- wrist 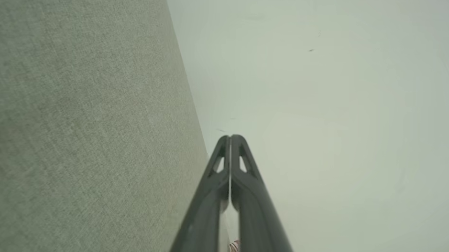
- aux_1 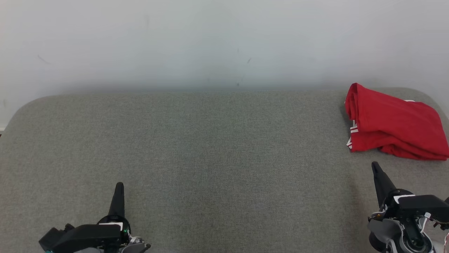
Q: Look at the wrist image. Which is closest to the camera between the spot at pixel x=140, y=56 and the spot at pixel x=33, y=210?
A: The spot at pixel x=33, y=210
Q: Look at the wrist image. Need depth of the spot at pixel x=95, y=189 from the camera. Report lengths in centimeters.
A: 16.9 cm
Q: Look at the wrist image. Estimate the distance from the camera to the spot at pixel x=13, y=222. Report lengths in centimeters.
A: 11.4 cm
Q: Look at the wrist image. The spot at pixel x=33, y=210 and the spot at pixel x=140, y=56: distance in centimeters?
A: 18.6 cm
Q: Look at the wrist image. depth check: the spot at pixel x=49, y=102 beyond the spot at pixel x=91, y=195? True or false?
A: False
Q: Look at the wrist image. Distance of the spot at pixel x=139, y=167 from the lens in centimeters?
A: 22.8 cm
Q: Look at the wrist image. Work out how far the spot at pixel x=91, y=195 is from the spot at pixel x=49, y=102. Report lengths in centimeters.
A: 7.1 cm
